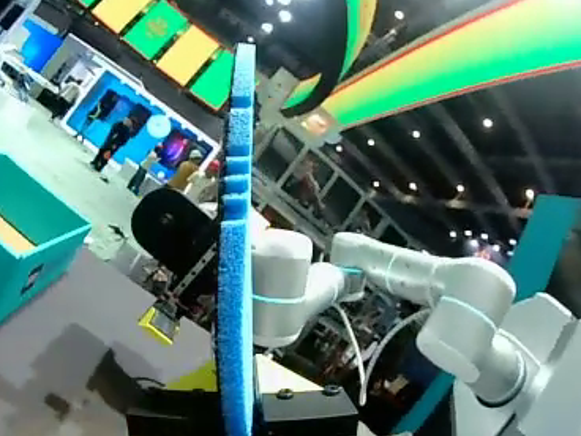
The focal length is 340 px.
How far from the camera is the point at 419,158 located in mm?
7106

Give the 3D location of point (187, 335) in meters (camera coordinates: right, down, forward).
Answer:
(-0.289, 0.332, 0.871)

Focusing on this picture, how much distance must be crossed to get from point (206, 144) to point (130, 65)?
2.447 meters

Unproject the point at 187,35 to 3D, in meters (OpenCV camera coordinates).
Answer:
(-2.063, -3.867, 6.036)

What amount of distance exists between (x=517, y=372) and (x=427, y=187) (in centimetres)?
746.6

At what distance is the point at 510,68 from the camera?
370.8cm

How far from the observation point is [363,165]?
23.521 ft

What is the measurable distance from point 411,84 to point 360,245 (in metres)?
5.475

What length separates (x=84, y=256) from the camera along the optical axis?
80.4 centimetres

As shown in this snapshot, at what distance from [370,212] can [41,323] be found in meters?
2.535

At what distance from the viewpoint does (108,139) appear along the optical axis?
20.242 feet

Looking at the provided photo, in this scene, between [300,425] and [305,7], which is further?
[305,7]

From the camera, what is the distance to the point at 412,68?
491.3 centimetres

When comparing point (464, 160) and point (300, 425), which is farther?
point (464, 160)

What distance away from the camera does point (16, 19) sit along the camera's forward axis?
11.814 feet

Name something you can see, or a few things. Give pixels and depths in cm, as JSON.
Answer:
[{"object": "insole", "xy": [234, 334], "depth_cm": 6.8}]

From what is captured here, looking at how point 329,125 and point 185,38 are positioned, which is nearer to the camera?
point 185,38

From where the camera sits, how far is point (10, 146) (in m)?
3.134
